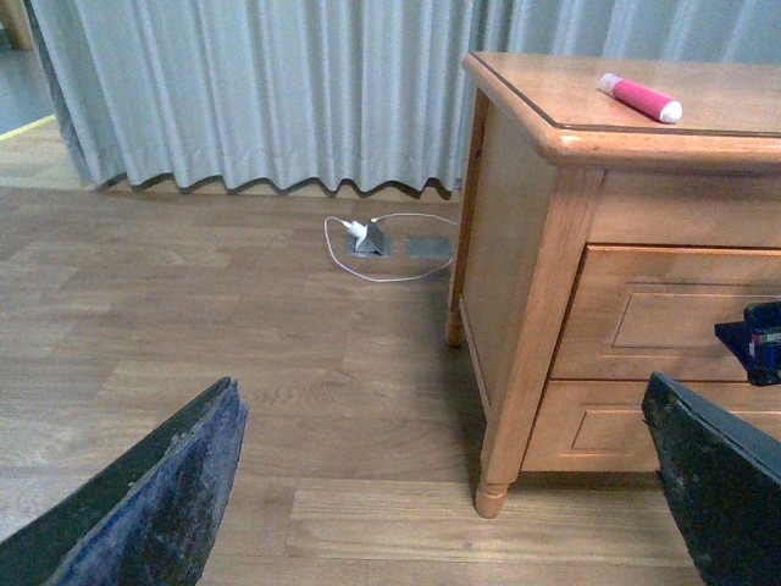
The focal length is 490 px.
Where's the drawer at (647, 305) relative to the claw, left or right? Right for the drawer at (647, 305).
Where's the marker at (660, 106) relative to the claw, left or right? Right for the marker at (660, 106).
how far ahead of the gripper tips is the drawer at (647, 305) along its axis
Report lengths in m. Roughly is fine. About 0.30 m.
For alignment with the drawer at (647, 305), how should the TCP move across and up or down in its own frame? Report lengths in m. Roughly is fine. Shift 0.22 m right and 0.16 m down.
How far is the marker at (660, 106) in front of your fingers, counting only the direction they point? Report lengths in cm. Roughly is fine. Still 30 cm.
